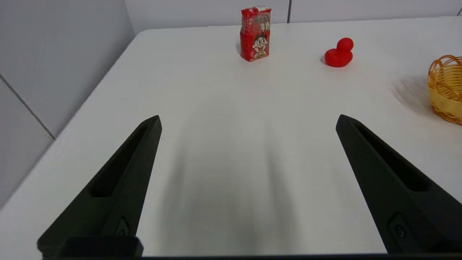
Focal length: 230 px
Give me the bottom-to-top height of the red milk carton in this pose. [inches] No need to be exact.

I'd say 3 inches.

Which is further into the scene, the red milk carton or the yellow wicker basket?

The red milk carton is deeper.

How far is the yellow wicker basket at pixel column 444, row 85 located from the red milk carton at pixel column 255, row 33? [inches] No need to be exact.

Estimated: 11 inches.

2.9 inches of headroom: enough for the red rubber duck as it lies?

Yes.

